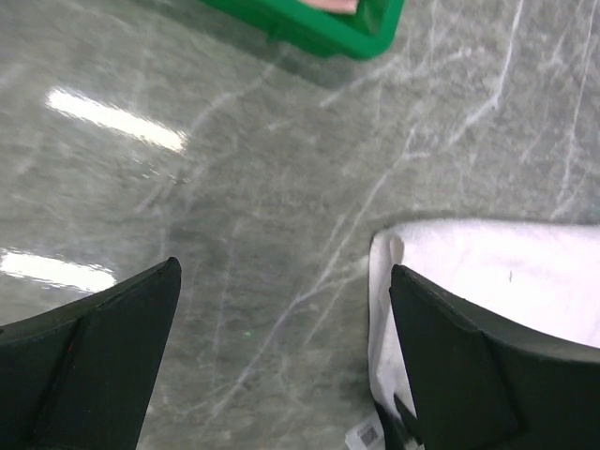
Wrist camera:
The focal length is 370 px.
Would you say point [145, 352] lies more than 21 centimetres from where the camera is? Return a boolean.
false
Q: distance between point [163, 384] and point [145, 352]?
16.5 centimetres
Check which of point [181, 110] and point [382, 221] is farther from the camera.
point [382, 221]
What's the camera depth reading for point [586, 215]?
40.0 centimetres
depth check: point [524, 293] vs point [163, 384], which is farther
point [524, 293]
